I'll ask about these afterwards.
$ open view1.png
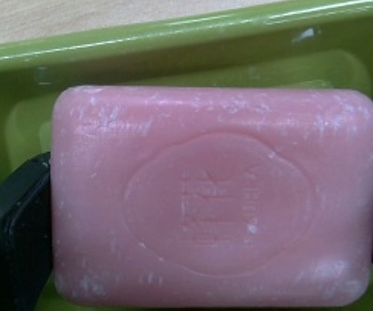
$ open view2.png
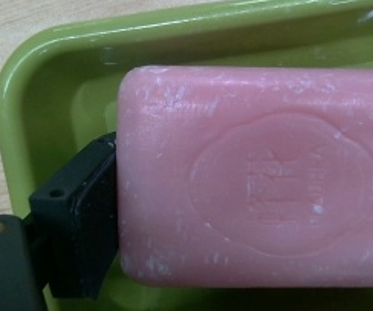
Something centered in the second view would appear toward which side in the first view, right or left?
left
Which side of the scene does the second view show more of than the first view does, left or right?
left
